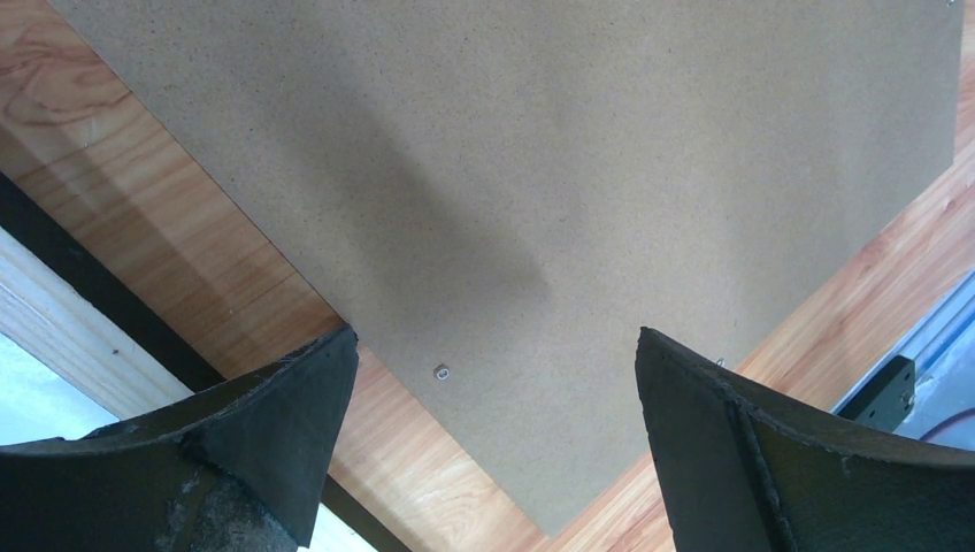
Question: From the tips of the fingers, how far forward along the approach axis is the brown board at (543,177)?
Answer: roughly 1.9 in

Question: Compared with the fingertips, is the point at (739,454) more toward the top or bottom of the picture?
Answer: bottom

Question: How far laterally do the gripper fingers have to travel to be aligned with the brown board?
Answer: 0.6 in to the right

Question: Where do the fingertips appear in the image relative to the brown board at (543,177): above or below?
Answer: below

